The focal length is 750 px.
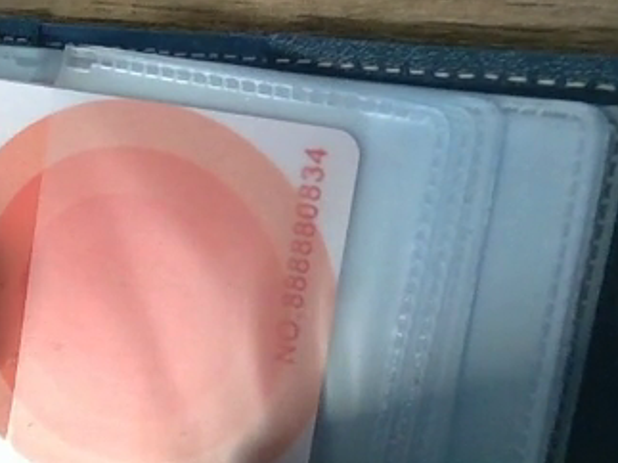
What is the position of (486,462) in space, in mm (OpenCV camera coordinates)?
(20, 26, 85)

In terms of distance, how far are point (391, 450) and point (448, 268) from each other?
2.3 centimetres

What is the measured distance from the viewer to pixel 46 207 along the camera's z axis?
3.81 inches

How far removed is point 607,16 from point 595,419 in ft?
0.147

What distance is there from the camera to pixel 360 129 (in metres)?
0.088

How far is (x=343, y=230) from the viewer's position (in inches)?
3.49

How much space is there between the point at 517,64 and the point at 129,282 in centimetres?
5.3

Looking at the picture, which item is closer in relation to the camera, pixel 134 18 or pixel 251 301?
pixel 251 301

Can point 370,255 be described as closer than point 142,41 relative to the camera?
Yes

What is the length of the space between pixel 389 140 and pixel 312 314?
0.022m

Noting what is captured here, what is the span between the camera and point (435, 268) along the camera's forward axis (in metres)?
0.086

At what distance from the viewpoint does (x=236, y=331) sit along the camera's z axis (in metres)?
0.092

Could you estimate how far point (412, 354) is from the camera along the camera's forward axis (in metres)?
0.087

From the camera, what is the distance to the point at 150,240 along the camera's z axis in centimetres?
9.3

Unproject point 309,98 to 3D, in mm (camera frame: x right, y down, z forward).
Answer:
(0, -16, 90)

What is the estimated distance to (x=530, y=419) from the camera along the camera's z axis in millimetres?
84

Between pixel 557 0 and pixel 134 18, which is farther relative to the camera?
pixel 134 18

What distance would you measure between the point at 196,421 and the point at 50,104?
0.149 feet

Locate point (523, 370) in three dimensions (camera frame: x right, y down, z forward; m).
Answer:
(0.024, 0.015, 0.084)

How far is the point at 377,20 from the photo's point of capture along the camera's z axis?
9.8cm

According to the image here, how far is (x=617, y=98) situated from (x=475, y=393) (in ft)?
0.115
